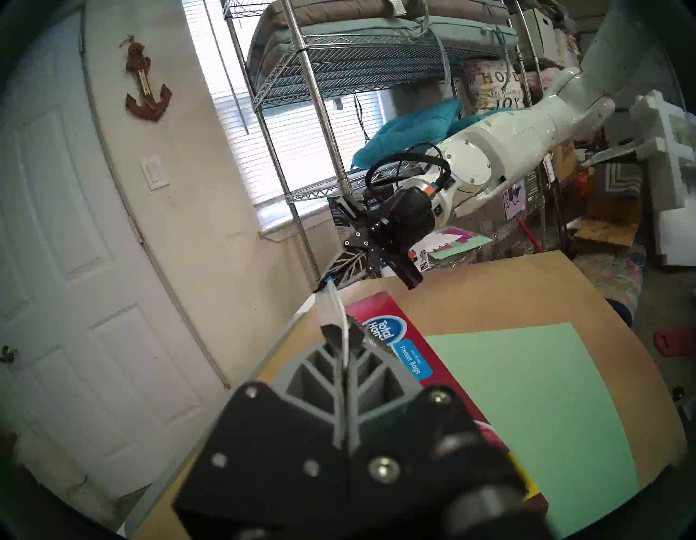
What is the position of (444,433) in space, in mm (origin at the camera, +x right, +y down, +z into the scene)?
(24, 41, 61)

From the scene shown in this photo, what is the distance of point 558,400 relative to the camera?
7.72 inches

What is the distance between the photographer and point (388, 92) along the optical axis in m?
1.30

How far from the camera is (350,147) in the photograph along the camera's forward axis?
1296 millimetres

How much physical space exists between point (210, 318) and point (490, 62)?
1613mm

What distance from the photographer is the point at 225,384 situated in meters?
1.09

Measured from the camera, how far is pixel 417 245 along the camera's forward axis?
35.52 inches

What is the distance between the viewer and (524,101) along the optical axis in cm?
112.1

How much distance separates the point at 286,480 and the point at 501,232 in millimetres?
1294

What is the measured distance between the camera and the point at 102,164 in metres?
0.75

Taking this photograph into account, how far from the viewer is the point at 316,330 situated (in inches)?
17.01

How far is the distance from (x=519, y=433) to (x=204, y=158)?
1113 millimetres

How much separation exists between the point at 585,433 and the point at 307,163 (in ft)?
4.13

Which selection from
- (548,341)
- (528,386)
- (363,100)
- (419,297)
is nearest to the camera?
(528,386)

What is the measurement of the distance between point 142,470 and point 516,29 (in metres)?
2.85

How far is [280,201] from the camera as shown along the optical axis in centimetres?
114.1

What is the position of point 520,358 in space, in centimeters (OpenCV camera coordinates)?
(17.8, 9.3, 25.4)

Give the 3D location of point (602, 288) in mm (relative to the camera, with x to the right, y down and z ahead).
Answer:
(1334, 102, 1173)

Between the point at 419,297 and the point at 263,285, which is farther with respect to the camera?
the point at 263,285

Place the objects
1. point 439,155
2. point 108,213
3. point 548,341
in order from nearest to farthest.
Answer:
point 548,341
point 439,155
point 108,213

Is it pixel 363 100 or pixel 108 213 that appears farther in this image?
pixel 363 100

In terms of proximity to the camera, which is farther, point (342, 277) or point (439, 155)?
point (439, 155)

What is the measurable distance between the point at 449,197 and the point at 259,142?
97.4cm
